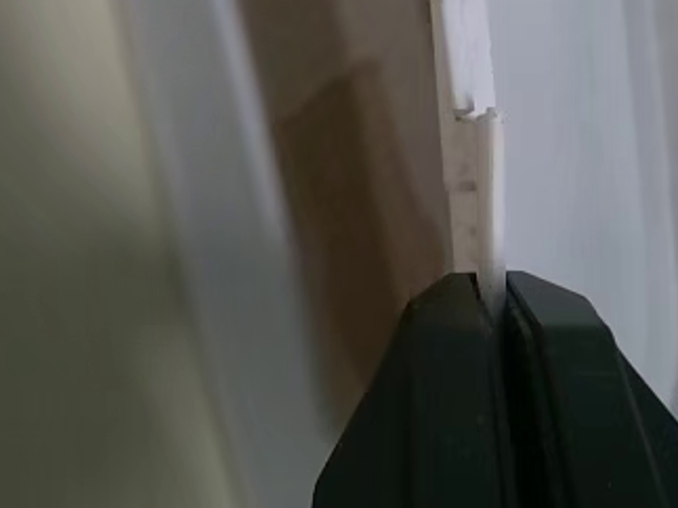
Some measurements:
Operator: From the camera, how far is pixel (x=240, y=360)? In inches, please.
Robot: 4.8
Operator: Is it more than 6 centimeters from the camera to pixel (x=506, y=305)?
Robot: yep
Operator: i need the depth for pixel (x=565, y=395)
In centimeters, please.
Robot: 6.9
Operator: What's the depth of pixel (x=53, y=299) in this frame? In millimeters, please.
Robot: 105
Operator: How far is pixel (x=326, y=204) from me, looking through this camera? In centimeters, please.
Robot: 13.9
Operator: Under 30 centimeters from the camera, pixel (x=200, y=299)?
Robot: yep
